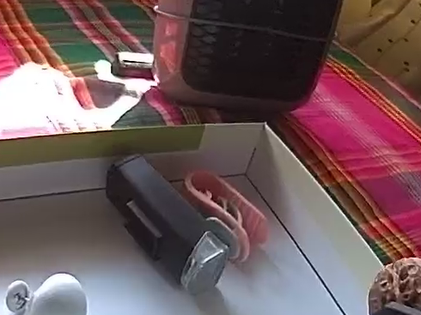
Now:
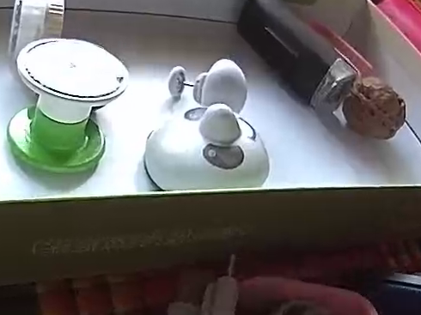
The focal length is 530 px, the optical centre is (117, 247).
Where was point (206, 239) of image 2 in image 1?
out of view
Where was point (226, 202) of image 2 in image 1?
out of view
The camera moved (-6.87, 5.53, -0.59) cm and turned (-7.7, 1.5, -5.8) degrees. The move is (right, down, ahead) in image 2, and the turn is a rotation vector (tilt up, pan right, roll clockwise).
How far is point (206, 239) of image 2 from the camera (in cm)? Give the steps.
In image 1: out of view, so can't triangulate
Depth by eye ≈ 14.9 cm
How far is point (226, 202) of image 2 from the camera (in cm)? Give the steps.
In image 1: out of view, so can't triangulate
Depth by eye ≈ 13.5 cm
